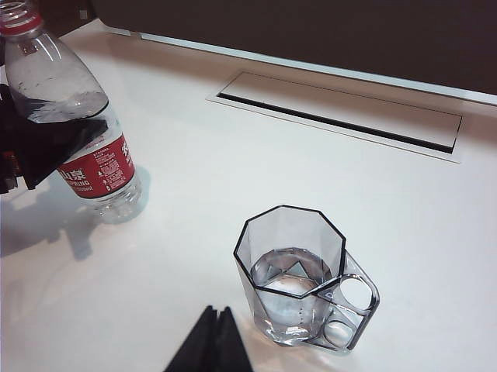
Query: I need the approach-axis distance from the fingertips to the mug at pixel (299, 270).
Result: 18 cm.
Query: how far forward must the claw go to be level with the bottle at pixel (85, 147)
Result: 23 cm.
Query: Estimate the left/right move needed to align the gripper with the bottle at pixel (85, 147).
Result: 15 cm left.
Query: Give me the side offset to the mug at pixel (299, 270), measured from the fingertips.
Result: 5 cm right.
